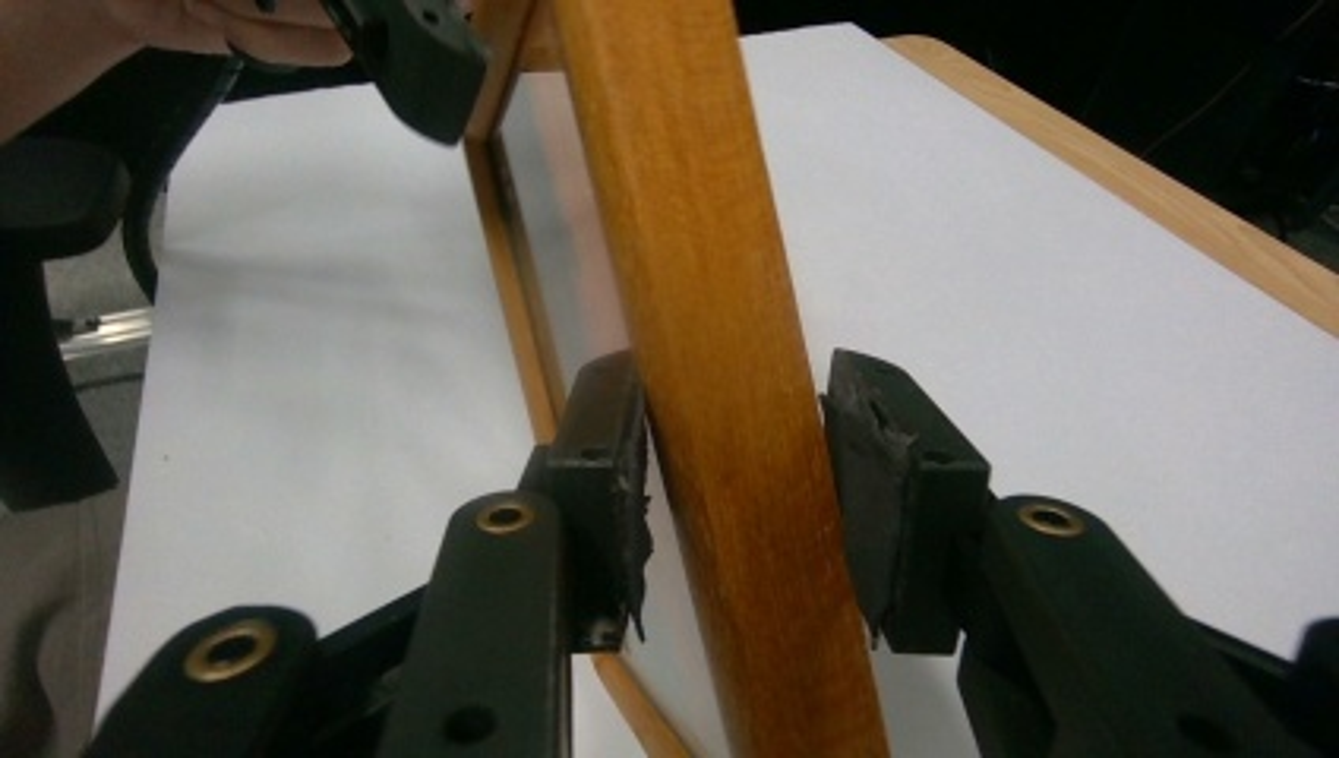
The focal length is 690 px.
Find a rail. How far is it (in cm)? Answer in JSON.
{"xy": [712, 345], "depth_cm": 8.5}
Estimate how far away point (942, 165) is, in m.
0.42
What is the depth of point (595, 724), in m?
0.19
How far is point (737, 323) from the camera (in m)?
0.09
